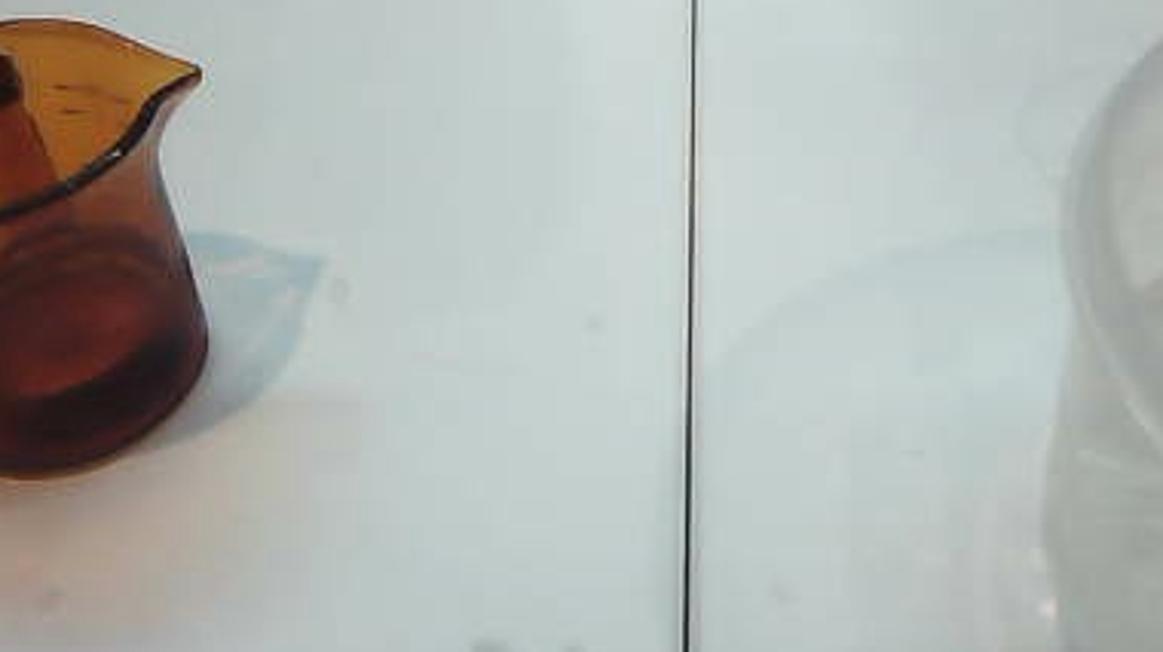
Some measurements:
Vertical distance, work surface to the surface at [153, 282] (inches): 1
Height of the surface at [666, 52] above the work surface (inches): 0
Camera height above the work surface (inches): 8
